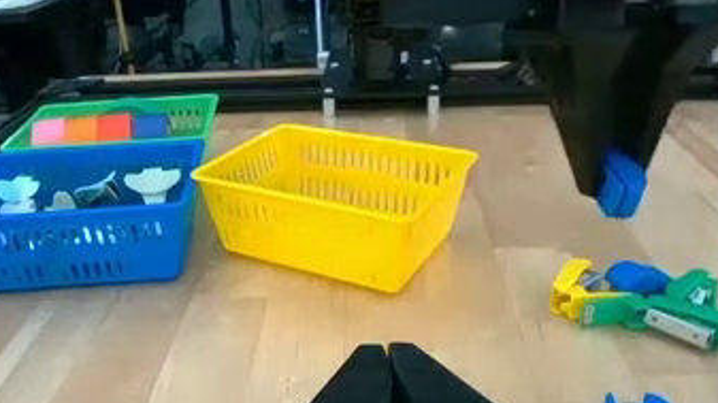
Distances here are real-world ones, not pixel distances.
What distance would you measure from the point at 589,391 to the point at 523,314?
0.218ft

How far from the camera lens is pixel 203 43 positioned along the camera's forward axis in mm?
3073

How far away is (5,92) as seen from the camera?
230.8 centimetres

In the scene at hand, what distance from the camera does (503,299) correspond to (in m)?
0.393

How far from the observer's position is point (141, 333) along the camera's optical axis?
0.370 meters

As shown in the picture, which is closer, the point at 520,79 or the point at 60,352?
the point at 60,352

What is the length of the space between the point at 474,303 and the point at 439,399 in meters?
0.315

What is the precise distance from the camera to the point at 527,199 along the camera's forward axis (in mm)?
516

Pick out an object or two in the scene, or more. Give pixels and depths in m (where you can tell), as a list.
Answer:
- yellow basket [337, 201]
- blue basket [73, 229]: 0.391 m

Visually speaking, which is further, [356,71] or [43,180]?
[356,71]

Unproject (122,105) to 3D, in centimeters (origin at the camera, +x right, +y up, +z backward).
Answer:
(-20.5, 8.2, -59.2)

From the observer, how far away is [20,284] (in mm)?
407

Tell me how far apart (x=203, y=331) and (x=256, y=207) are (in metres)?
0.085

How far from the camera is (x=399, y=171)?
0.496 meters

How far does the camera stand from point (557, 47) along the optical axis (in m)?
0.280

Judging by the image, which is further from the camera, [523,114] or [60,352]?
[523,114]

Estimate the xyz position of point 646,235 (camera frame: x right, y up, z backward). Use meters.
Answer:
(0.186, -0.023, -0.459)

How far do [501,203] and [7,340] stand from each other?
33.9 centimetres
